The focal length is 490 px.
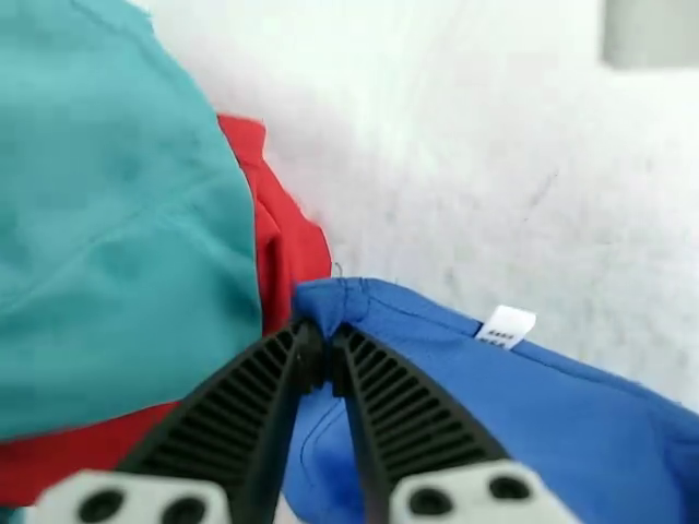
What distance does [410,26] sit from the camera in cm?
21.9

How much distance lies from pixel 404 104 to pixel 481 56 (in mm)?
39

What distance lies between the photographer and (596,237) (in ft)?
0.788

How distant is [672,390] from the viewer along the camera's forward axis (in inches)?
10.17

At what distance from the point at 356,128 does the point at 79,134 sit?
0.117 metres

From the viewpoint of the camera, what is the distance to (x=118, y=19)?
18.5 cm

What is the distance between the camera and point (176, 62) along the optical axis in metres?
0.188

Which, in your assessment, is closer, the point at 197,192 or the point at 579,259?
the point at 197,192

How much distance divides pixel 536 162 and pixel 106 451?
0.738 ft

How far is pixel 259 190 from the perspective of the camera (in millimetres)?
208

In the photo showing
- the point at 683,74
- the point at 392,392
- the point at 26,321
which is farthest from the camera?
the point at 683,74

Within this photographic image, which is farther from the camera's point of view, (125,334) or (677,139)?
(677,139)

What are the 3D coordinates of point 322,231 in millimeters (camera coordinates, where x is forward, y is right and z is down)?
(239, -13, -15)

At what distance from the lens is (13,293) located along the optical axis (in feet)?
0.499

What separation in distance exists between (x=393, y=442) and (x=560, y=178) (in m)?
0.186

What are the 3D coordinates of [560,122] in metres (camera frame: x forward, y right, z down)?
(0.227, 0.097, -0.064)

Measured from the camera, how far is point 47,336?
159 mm

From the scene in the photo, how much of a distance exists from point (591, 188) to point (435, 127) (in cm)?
8.0

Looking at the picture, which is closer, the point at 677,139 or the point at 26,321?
the point at 26,321

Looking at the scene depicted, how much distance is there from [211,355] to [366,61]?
14.5 cm

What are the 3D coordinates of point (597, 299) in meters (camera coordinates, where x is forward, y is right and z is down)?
(0.248, 0.124, 0.019)

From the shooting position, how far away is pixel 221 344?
202mm

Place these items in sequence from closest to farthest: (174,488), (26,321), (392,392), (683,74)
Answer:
(174,488) < (392,392) < (26,321) < (683,74)
